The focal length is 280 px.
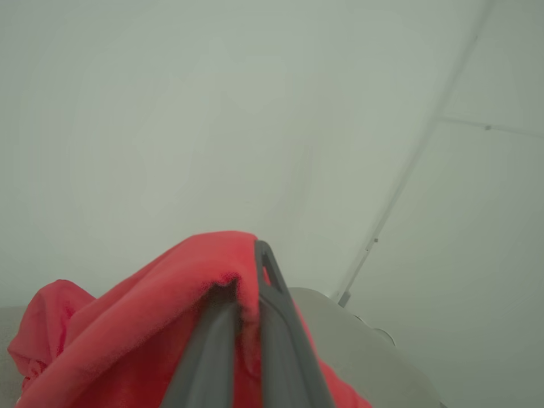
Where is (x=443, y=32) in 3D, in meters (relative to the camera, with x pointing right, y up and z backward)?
(0.452, 0.453, -0.793)

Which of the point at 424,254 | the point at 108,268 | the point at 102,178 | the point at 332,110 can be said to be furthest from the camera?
the point at 424,254

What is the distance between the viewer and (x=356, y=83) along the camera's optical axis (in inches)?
28.23

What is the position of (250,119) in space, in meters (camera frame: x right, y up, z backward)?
(-0.049, 0.182, -0.612)

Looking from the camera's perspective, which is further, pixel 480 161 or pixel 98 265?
pixel 480 161

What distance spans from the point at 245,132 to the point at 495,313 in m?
0.820

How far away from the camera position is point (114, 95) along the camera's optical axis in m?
0.504

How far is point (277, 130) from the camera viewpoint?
651 millimetres

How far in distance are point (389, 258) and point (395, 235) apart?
0.084 metres

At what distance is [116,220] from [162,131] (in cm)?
22.5

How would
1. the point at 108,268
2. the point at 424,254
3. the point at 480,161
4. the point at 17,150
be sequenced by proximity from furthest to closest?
the point at 424,254, the point at 480,161, the point at 108,268, the point at 17,150

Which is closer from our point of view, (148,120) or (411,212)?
(148,120)

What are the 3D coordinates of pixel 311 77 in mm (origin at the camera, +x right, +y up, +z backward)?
(86, 282, -658)

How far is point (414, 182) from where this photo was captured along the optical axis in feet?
3.084

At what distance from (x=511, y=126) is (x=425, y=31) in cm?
32.7

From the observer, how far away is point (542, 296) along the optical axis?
2.373 feet

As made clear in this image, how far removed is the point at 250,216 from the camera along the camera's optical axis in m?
0.700

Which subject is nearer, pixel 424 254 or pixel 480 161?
pixel 480 161

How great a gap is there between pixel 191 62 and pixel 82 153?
27.3cm

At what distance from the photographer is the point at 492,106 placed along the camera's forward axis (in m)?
0.793

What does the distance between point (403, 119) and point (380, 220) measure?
345mm

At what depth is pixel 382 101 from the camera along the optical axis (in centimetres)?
78.5

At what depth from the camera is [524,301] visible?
2.414 feet
